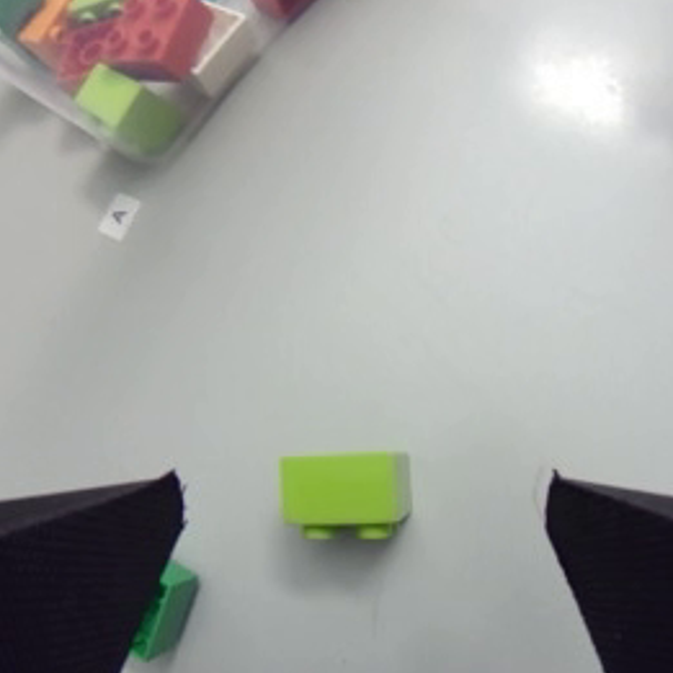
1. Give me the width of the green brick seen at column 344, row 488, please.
roughly 1.9 centimeters
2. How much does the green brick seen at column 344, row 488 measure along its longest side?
It's about 3.4 centimeters long.
